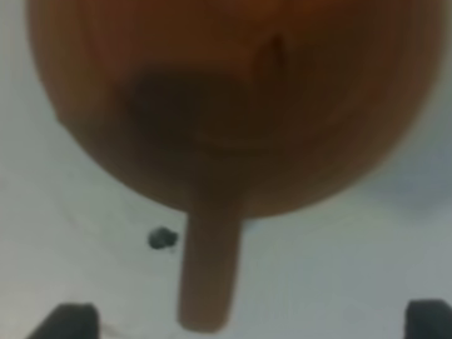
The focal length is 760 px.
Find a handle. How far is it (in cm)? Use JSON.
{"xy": [207, 272], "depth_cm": 20.8}
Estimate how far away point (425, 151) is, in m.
0.209
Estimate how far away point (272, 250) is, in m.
0.210
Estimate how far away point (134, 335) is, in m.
0.209
